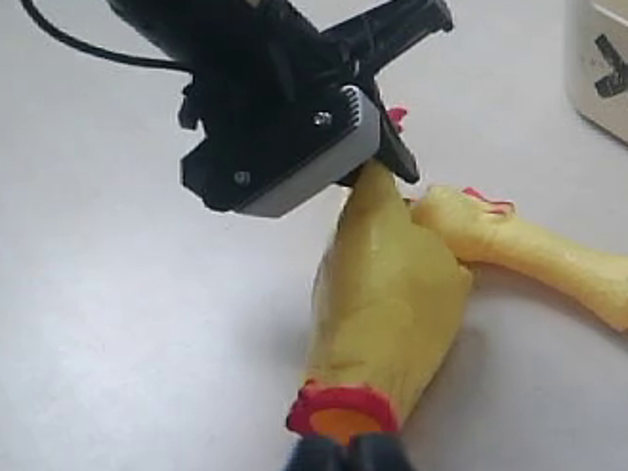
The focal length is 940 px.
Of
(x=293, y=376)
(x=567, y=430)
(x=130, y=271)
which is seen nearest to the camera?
(x=567, y=430)

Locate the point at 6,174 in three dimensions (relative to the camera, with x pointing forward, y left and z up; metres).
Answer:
(0.663, 0.212, 0.042)

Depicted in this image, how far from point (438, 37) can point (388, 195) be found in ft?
0.965

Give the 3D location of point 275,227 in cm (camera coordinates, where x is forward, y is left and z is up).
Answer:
(58.9, 2.4, 0.5)

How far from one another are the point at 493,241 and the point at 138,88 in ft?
1.066

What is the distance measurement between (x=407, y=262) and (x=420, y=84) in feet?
0.872

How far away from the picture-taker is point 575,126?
0.619 metres

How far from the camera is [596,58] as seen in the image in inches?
22.54

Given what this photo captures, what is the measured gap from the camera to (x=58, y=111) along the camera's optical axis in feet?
2.323

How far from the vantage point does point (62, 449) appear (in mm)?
493

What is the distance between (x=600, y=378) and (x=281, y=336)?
173 mm

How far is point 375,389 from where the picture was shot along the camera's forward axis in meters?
0.395

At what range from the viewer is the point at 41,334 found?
55.1cm

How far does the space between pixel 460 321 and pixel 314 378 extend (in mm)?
108

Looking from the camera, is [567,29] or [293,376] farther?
[567,29]

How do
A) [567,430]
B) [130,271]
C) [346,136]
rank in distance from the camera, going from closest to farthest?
[346,136], [567,430], [130,271]

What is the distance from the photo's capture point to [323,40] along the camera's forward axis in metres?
0.421

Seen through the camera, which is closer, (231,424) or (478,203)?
(231,424)

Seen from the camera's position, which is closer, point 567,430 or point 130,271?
point 567,430

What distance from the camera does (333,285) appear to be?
1.428 ft

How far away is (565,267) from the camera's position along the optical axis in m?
0.499

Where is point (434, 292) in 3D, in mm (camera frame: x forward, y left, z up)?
(450, -58, -28)

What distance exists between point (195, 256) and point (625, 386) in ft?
0.863
